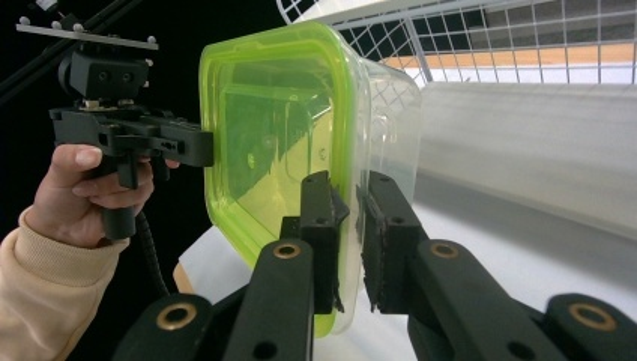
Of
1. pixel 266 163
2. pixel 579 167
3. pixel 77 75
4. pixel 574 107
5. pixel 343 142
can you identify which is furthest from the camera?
pixel 574 107

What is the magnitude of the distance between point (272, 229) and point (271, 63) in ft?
0.35

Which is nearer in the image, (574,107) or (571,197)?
(571,197)

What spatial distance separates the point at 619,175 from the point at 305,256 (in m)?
0.31

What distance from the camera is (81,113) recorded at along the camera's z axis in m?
0.23

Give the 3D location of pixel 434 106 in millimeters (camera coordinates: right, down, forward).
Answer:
(156, -99, 435)

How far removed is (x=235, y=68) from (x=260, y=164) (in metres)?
0.06

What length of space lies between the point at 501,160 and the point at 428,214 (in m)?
0.09

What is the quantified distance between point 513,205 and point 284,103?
0.792 ft

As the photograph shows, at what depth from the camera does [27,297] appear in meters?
0.31

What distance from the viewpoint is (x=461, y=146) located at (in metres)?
0.36

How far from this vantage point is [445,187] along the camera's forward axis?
0.35 meters

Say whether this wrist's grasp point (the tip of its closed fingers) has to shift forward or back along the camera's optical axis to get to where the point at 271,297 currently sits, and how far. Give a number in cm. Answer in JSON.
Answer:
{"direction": "back", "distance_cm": 5.8}

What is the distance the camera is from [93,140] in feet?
0.76

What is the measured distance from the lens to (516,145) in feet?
1.06

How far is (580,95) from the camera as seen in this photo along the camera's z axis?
32.3 cm

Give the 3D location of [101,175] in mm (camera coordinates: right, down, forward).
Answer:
(-179, -4, 269)

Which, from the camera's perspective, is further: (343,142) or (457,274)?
(343,142)

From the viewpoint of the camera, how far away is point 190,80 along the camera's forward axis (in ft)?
3.70

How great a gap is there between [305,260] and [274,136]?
0.420 ft

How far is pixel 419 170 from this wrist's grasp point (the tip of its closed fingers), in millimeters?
290

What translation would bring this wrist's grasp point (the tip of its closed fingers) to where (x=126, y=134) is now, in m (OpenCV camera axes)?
(-0.145, -0.039, 0.119)

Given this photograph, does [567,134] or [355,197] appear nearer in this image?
[355,197]

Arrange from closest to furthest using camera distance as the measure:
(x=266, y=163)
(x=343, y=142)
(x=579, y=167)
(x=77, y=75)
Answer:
(x=343, y=142)
(x=266, y=163)
(x=77, y=75)
(x=579, y=167)

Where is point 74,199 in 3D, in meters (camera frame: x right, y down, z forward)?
(-0.209, 0.016, 0.278)

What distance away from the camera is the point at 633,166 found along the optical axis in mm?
255

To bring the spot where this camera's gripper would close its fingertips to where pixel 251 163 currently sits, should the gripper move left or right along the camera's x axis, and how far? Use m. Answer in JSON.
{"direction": "left", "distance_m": 0.050}
